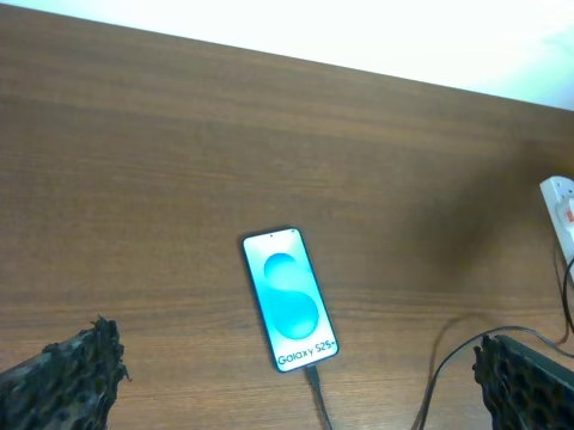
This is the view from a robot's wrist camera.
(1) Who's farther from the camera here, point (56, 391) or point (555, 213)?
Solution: point (555, 213)
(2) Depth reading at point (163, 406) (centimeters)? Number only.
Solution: 37.8
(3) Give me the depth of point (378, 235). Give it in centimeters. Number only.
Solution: 52.4
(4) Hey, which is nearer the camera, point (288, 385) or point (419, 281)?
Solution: point (288, 385)
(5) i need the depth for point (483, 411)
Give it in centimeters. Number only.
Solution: 45.8
